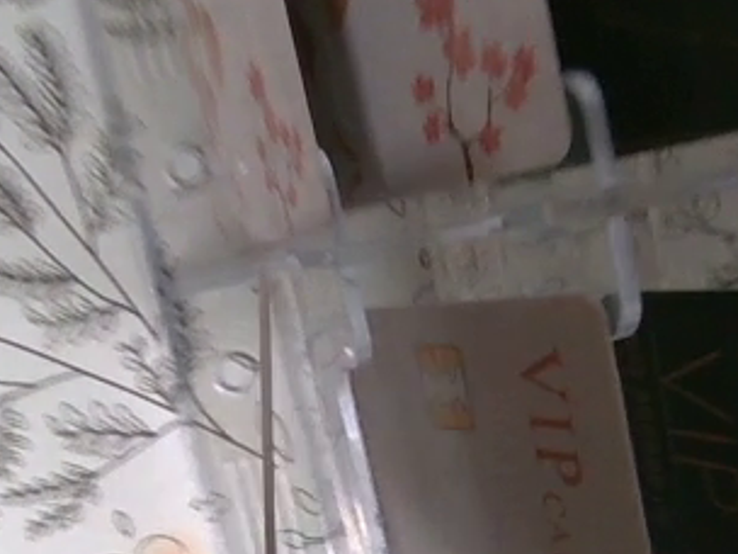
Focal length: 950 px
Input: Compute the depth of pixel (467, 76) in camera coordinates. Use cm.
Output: Approximately 10.4 cm.
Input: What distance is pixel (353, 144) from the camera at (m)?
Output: Depth: 0.121 m.
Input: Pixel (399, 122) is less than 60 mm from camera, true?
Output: no
